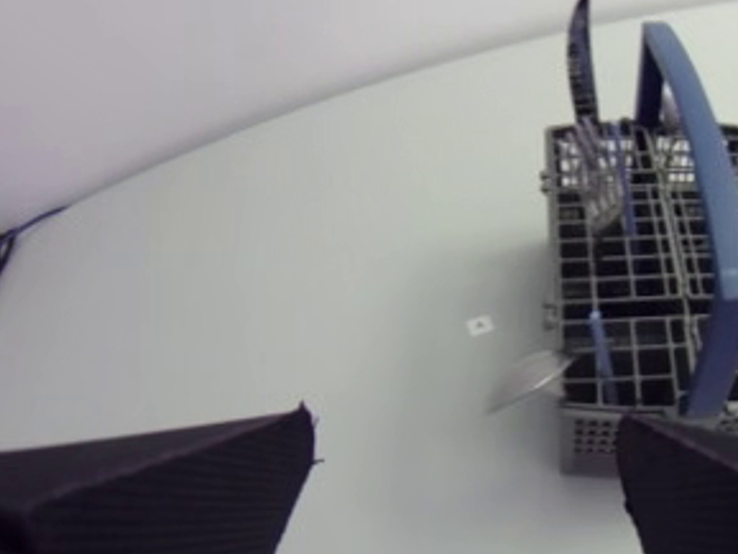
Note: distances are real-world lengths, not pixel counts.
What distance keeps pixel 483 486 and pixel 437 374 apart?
9.6cm

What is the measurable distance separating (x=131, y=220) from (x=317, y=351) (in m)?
0.335

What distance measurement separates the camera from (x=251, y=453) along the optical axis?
0.087m

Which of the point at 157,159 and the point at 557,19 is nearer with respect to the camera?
the point at 557,19

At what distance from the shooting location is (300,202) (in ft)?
1.936

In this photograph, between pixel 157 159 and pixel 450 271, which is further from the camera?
pixel 157 159

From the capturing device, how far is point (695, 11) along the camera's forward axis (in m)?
0.638

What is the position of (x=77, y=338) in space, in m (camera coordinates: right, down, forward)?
(-0.321, 0.065, 0.573)

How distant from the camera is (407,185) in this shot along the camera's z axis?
1.849 ft

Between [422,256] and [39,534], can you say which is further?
[422,256]

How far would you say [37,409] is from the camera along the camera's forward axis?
531mm

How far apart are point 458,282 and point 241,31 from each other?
0.390m

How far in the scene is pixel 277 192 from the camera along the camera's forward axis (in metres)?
0.611

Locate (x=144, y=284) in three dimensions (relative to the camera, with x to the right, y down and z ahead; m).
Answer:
(-0.243, 0.008, 0.589)

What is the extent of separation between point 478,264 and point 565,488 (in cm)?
20.5

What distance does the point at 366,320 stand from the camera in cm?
48.0

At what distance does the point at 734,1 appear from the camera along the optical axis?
64.8cm

